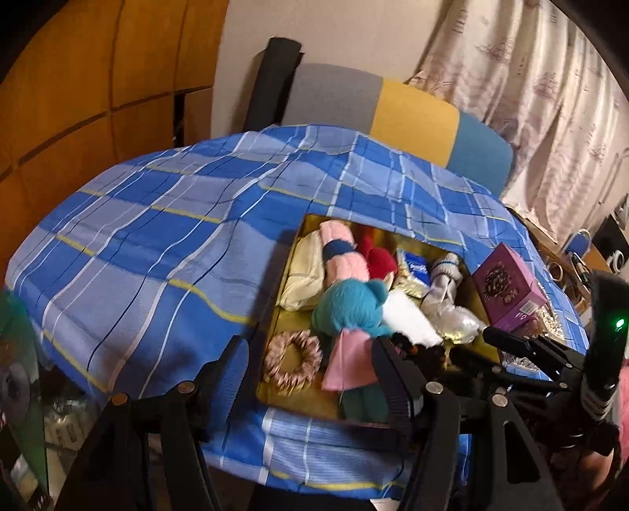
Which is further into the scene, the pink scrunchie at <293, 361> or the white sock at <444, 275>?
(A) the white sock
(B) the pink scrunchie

A

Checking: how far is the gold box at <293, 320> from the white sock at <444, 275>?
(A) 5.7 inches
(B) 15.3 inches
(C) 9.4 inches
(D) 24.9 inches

C

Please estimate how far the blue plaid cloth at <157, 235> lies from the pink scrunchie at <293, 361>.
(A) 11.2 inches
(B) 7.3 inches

A

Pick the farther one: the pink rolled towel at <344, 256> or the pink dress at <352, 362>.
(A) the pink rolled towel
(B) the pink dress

A

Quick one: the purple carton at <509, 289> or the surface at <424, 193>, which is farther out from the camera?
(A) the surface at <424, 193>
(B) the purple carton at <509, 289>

A

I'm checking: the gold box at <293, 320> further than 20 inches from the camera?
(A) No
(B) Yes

A

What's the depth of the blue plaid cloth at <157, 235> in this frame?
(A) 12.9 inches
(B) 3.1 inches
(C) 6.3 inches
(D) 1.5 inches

A

